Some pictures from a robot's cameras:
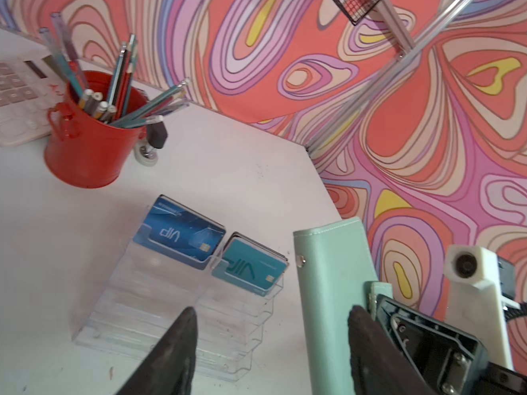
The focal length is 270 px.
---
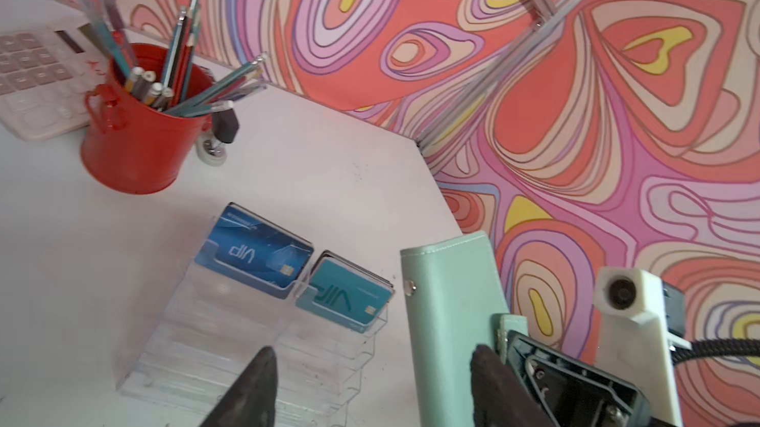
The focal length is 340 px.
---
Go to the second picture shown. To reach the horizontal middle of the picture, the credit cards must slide right.
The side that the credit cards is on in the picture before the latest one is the left.
